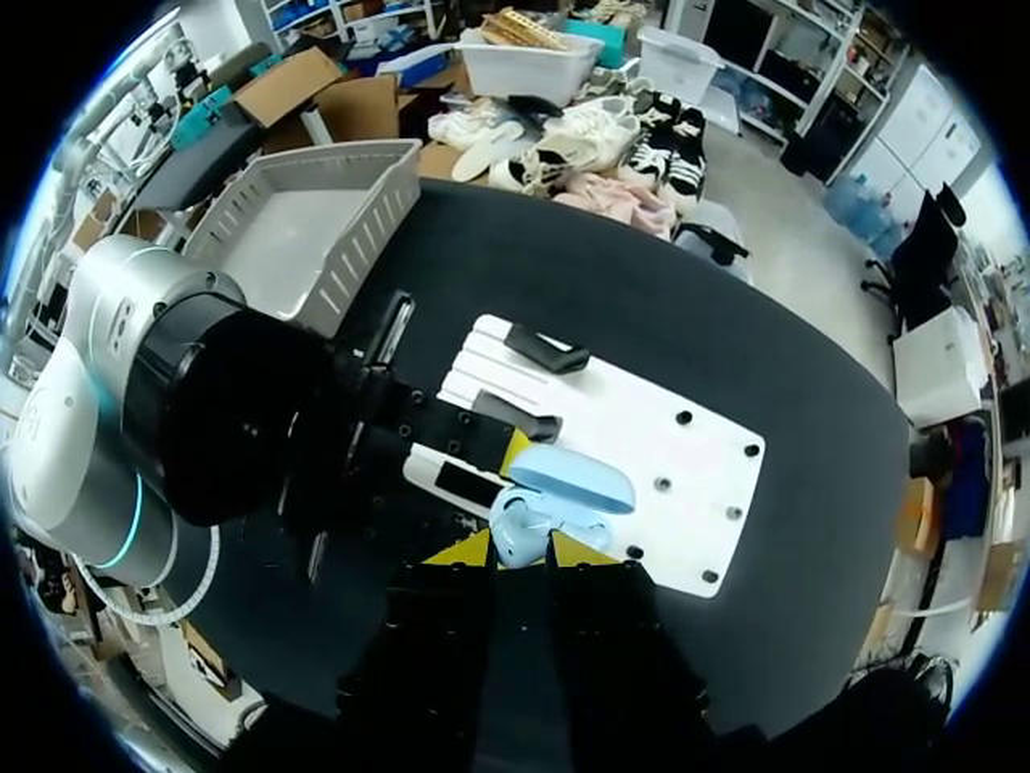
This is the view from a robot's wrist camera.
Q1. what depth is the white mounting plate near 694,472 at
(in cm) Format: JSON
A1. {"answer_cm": 26.3}

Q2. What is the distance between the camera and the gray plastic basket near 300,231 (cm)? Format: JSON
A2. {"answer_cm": 34.9}

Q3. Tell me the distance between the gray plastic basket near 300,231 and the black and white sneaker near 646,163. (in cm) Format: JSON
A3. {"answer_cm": 72.2}

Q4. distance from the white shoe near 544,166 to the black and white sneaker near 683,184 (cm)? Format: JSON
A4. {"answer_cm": 32.3}

